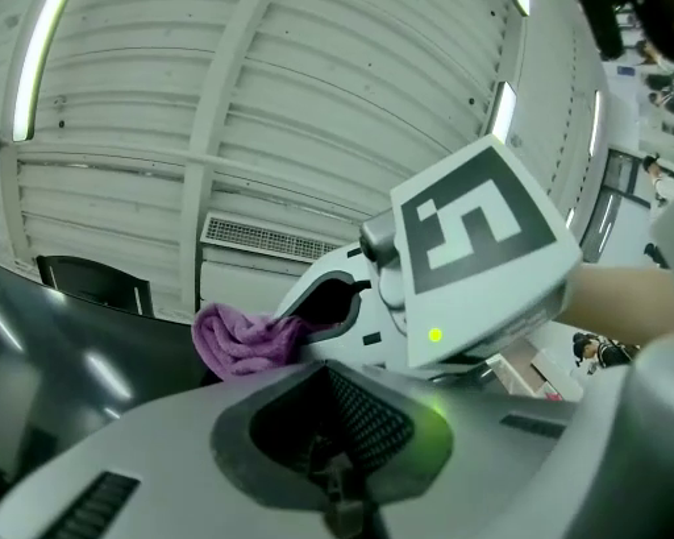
- How much more distant from the viewpoint is the spot at <177, 306> than the spot at <249, 253>?
- Around 0.289 m
- How much distance separates the camera from the spot at <385, 352>?
- Around 0.121 m
- closer one? the spot at <228, 108> / the spot at <154, 280>
- The spot at <228, 108>
- In the actual world, the spot at <173, 253> is how far from the spot at <177, 306>?
- Around 0.491 m
- The spot at <308, 240> is how far from the camera?
- Around 1.180 m
